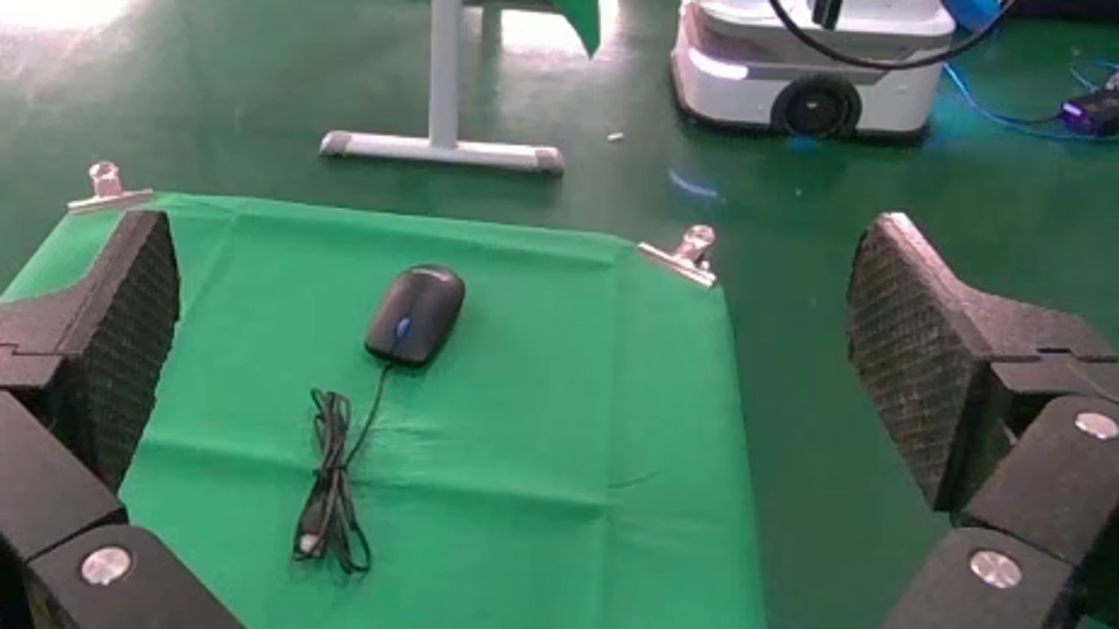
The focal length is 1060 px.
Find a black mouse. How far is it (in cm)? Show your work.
Pixel: (415, 310)
Opposite edges: (381, 298), (451, 332)
Span in the image = sqrt((451 - 381)**2 + (332 - 298)**2) = 78 px
True span ~ 6.0 cm
Depth = focal length * true span / span in the image = 1060 * 6.0 / 78 = 81.5 cm
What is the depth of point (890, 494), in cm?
159.3
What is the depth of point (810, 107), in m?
2.324
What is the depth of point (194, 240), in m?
0.900
